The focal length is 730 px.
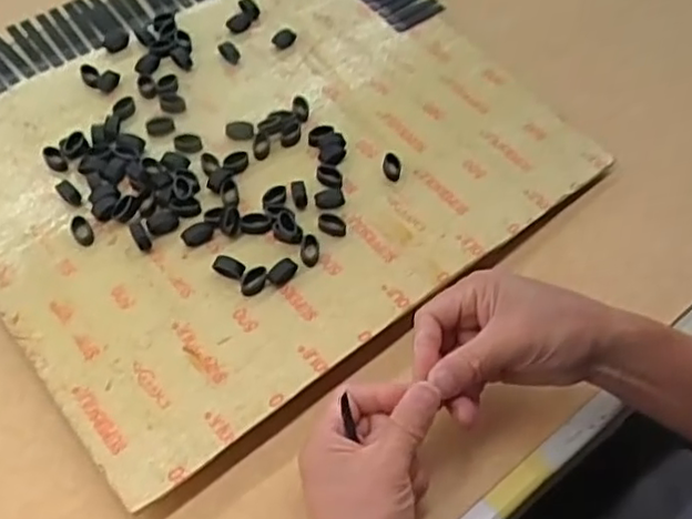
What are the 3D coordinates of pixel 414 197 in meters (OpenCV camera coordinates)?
(0.052, -0.047, 0.558)

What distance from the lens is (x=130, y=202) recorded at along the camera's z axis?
1.713ft

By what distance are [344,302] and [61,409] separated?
0.632 feet

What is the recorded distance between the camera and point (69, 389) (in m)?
0.46

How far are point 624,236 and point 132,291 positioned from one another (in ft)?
1.20

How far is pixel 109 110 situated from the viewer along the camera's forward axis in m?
0.59

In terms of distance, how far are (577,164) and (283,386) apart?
1.000 ft

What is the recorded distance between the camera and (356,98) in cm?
61.8

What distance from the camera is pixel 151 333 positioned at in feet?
1.58

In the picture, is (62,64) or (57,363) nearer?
(57,363)

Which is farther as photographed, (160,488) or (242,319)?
(242,319)

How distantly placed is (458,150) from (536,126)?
0.242ft

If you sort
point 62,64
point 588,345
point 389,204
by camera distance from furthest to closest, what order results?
point 62,64
point 389,204
point 588,345

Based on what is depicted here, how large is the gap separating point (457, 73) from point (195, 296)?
315mm

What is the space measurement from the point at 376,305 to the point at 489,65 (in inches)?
10.72

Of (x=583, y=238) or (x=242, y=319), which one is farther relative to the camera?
(x=583, y=238)

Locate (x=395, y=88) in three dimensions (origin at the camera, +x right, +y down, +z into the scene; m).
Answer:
(0.043, -0.148, 0.635)

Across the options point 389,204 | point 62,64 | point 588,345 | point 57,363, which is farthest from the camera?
point 62,64

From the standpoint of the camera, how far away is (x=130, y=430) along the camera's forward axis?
1.455 ft

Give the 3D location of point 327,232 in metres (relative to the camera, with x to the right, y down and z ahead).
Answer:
(-0.013, -0.020, 0.529)

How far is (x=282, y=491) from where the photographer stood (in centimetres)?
44.7

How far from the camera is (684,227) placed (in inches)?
21.96

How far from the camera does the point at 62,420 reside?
1.502 feet
